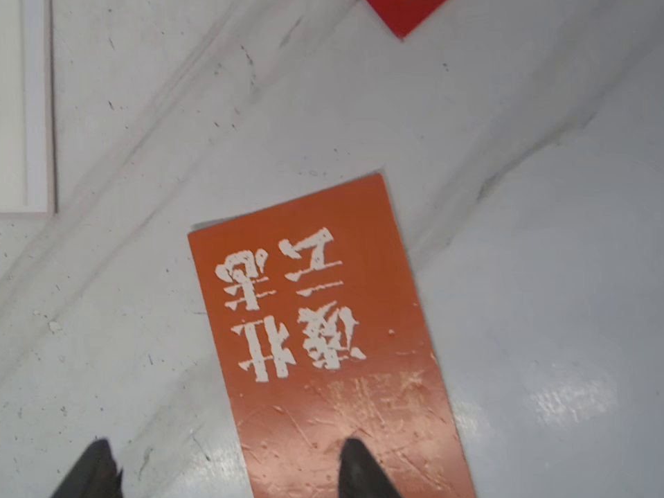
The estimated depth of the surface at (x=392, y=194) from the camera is 8.6 inches.
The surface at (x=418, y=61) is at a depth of 8.3 inches.
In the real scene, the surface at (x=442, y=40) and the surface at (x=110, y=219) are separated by 7.4 inches, point to point.
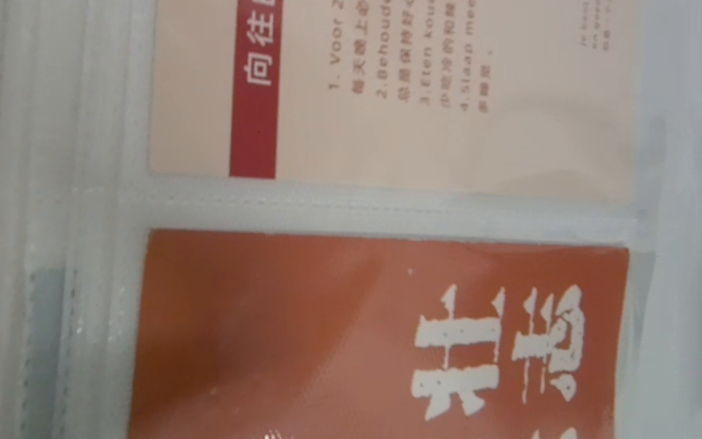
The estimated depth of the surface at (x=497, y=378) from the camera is 6.5 inches.
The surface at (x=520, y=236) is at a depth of 6.5 inches.
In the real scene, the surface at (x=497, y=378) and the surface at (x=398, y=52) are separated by 3.1 inches, point to point.
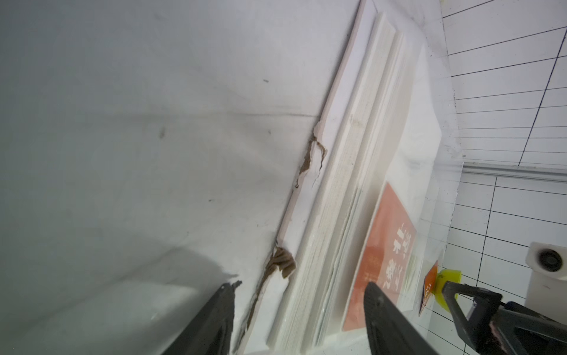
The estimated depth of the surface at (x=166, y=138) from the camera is 2.8 inches.
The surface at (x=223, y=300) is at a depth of 3.3 inches.
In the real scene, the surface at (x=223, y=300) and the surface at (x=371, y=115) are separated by 5.8 inches, point to point.
